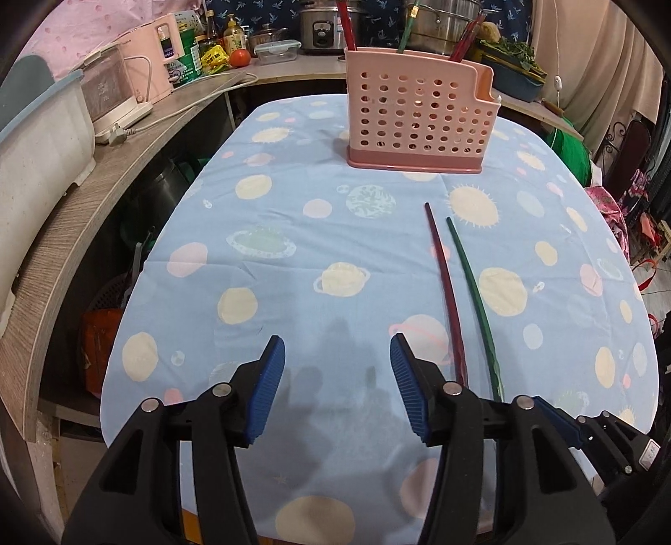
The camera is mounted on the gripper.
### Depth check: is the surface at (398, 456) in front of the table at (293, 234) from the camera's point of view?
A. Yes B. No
A. Yes

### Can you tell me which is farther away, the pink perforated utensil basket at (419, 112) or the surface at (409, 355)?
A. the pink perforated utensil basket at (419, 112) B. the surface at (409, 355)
A. the pink perforated utensil basket at (419, 112)

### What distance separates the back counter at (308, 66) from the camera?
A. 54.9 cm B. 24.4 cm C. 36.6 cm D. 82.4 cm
A. 54.9 cm

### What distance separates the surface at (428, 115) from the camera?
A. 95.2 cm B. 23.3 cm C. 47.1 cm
B. 23.3 cm

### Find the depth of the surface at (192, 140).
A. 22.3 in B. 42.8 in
A. 22.3 in

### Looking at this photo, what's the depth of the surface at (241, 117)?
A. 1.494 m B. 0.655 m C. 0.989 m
B. 0.655 m

